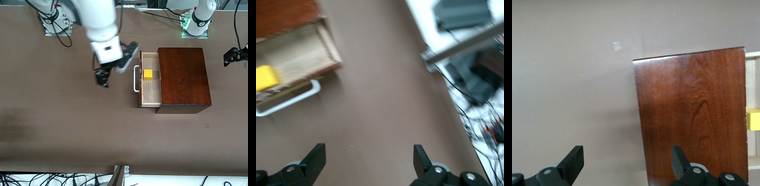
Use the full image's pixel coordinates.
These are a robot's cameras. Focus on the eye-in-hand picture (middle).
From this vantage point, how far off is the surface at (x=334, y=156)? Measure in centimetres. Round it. 54 centimetres
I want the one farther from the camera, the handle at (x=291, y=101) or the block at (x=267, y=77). the handle
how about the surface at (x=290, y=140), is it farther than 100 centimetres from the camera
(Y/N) N
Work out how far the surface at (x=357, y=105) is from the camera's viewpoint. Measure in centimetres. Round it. 56 centimetres
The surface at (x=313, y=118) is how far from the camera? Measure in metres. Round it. 0.53 metres
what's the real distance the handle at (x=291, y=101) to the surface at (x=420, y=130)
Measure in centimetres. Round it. 49 centimetres
